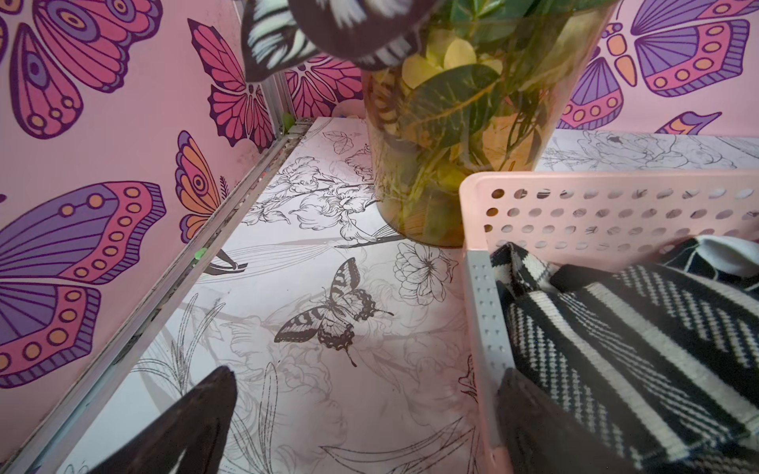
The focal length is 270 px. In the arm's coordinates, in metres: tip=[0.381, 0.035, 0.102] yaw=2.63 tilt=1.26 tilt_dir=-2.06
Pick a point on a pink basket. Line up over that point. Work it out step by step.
Pink basket: at (602, 221)
Where the gripper would land: (377, 436)
Offset right in the picture ≈ 0.166 m
Offset up in the picture ≈ 0.106 m
Picture right, in the arm's axes = (cos(yaw), sin(yaw)) = (cos(2.63), sin(2.63)) = (-0.872, 0.490)
Picture up, in the arm's axes = (-sin(yaw), cos(yaw)) = (-0.490, -0.872)
Move = offset right × picture right + offset up × picture up = 0.166 × (-0.872, 0.490) + 0.106 × (-0.490, -0.872) = (-0.197, -0.011) m
Target = tip + move = (0.381, 0.035) + (-0.197, -0.011) = (0.184, 0.024) m
Length of the move = √((-0.197)² + (-0.011)²) = 0.197 m
Lined up before moving (within 0.02 m)? 0.197 ≥ 0.02, so no
